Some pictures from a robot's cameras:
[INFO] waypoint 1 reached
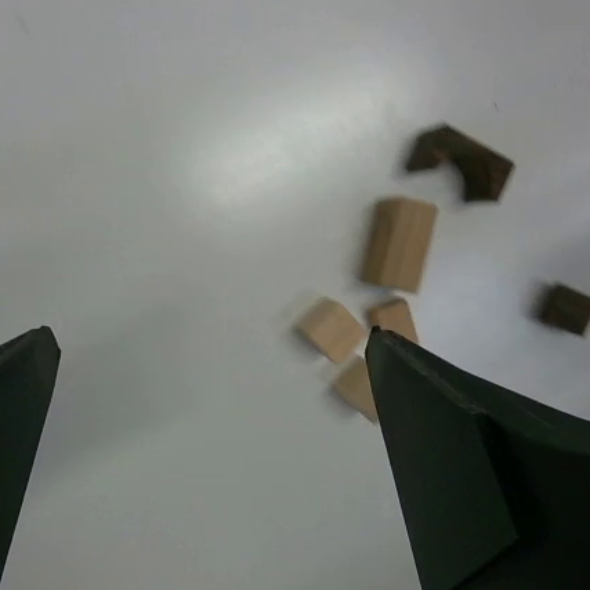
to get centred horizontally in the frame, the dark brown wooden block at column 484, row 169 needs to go left.
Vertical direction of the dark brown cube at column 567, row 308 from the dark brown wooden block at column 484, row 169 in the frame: down
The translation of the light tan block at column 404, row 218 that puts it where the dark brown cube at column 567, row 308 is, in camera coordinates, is 5.2 inches to the right, 2.4 inches down and 1.6 inches forward.
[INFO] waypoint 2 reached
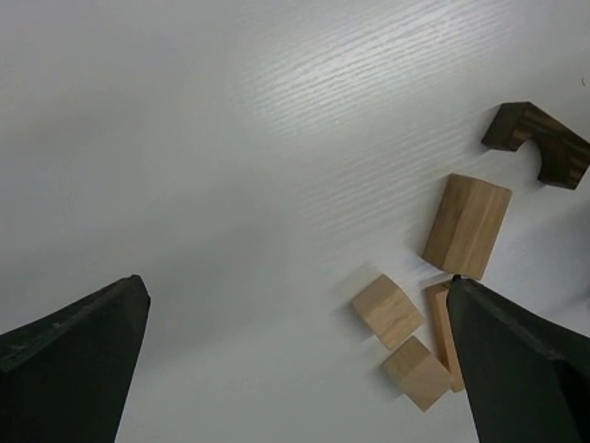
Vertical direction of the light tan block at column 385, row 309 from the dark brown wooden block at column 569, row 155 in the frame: down
